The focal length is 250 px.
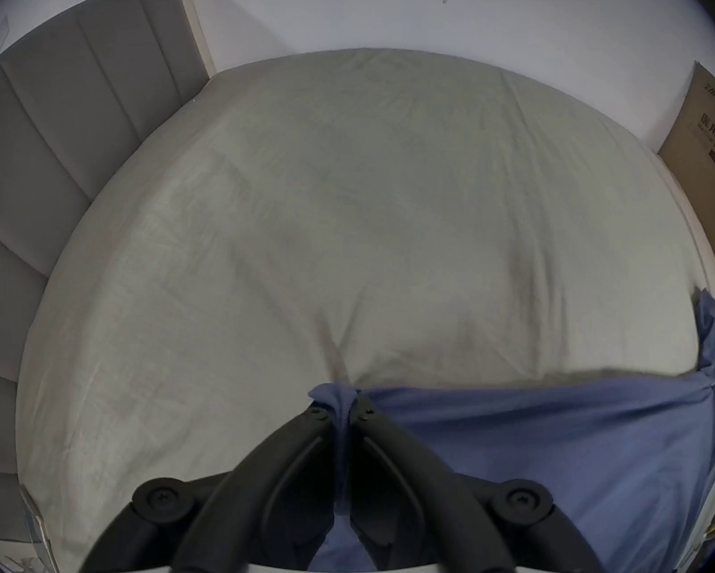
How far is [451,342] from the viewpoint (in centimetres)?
13.6

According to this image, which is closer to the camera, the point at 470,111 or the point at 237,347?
the point at 237,347

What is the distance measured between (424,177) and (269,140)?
168 millimetres

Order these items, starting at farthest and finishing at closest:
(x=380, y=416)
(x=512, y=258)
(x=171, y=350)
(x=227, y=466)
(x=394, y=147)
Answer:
(x=394, y=147)
(x=512, y=258)
(x=171, y=350)
(x=227, y=466)
(x=380, y=416)

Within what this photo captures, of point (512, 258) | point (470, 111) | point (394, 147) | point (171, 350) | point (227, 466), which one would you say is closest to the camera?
point (227, 466)

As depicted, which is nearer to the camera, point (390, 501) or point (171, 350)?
point (390, 501)

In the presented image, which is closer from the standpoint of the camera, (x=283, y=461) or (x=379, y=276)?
(x=283, y=461)

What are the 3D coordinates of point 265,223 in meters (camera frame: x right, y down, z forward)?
(-0.068, -0.047, 0.177)

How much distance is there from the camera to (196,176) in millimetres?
214

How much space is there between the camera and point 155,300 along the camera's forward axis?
0.496ft

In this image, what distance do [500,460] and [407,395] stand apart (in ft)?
0.24

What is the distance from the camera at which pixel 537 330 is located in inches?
5.36

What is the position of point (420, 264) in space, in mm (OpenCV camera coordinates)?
(40, -14, 158)

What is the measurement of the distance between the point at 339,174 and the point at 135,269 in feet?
0.65

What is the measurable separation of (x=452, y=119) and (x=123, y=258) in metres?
0.38

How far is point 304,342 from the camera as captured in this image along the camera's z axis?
0.14 meters

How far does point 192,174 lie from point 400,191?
217 mm

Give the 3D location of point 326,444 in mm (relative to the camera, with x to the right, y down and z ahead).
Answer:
(-10, 56, 78)

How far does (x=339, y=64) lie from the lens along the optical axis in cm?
36.1

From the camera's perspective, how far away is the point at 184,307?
0.15 metres

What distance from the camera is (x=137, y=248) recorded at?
0.577 feet

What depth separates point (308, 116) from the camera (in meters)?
0.25

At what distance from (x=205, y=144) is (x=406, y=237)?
10.81 inches
